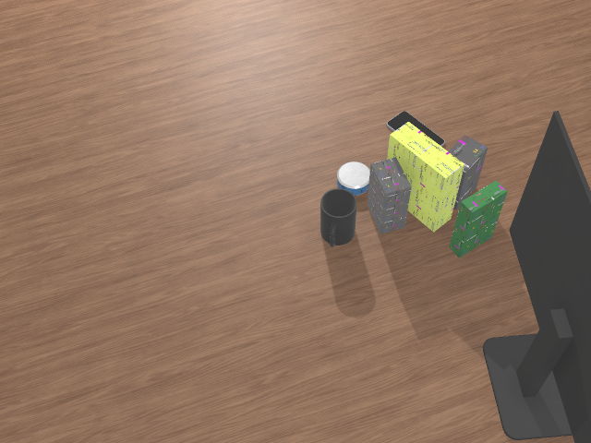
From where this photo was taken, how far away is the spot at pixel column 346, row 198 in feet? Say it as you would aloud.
five feet
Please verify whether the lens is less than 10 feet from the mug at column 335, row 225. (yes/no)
yes
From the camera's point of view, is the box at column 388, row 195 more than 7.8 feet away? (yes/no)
no
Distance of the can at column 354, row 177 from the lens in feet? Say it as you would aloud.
six feet
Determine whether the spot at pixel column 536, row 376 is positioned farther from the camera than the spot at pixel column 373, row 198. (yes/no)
no
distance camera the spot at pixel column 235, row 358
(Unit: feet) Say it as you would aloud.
five feet
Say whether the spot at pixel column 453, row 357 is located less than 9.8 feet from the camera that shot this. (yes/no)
yes
